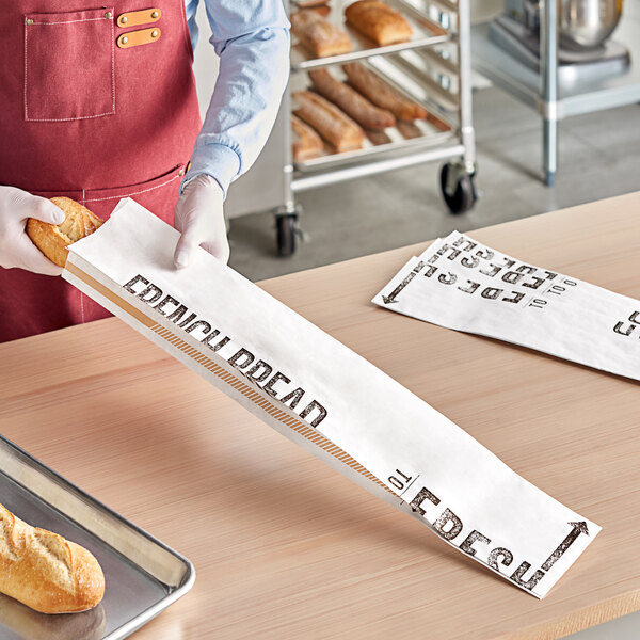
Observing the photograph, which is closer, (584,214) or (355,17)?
(584,214)

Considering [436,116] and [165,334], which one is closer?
[165,334]

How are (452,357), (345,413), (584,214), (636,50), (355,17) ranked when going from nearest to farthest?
(345,413)
(452,357)
(584,214)
(355,17)
(636,50)

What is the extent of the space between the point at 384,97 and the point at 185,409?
2.39 m

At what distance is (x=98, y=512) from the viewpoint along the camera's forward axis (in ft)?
3.14

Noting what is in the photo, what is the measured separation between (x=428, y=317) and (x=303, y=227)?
2139mm

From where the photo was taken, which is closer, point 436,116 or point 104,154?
point 104,154

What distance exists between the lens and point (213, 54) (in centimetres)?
282

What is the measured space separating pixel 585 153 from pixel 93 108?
2605mm

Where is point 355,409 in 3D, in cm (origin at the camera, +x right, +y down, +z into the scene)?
(4, 9, 102)

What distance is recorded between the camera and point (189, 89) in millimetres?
1598

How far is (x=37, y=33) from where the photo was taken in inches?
56.4

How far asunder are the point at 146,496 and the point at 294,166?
2.23 m

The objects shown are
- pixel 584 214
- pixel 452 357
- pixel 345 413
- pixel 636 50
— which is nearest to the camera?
pixel 345 413

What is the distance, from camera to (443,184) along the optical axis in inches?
134

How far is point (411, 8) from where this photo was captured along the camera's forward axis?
331 centimetres

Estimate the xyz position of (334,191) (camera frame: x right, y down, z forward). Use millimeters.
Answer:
(53, -475, 3598)

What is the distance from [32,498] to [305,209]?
100.0 inches

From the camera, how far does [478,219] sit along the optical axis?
3.33 meters

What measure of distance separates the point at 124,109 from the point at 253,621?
91 centimetres

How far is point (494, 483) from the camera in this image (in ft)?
3.25

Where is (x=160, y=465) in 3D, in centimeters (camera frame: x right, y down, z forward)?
(-18, 16, 107)

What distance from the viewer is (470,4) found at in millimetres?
4504
